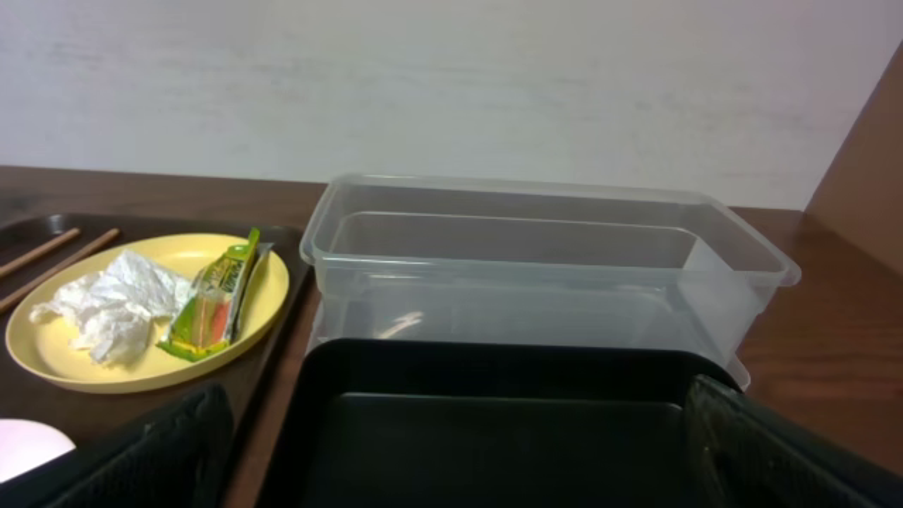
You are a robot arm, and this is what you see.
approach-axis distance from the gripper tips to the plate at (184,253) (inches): 11.9
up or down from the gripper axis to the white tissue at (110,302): down
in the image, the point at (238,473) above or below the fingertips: below
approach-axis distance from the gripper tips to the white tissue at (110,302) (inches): 8.1
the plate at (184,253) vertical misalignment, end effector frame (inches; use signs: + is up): -4.0
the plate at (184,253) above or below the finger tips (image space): above
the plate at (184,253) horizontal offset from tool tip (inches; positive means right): -9.5
